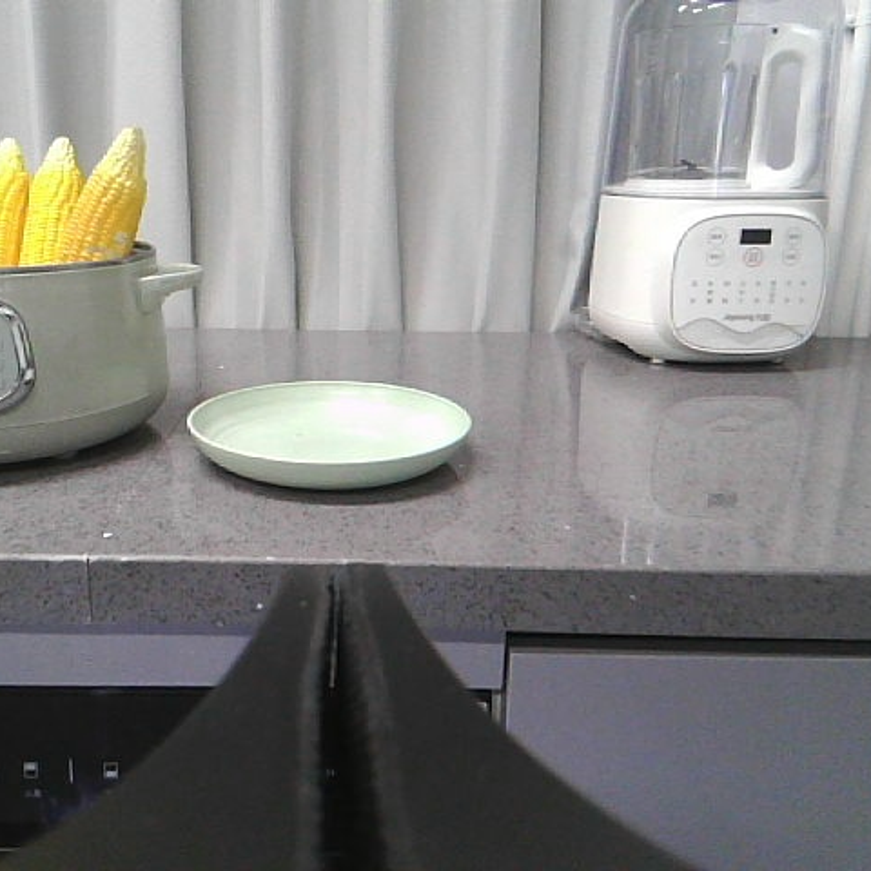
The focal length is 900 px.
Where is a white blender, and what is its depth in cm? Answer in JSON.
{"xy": [708, 271], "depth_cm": 85.3}
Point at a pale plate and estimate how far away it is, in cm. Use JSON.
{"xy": [296, 434], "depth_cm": 65.7}
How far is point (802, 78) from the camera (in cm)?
84.8
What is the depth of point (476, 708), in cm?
8.4
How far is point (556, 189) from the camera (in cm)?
105.3
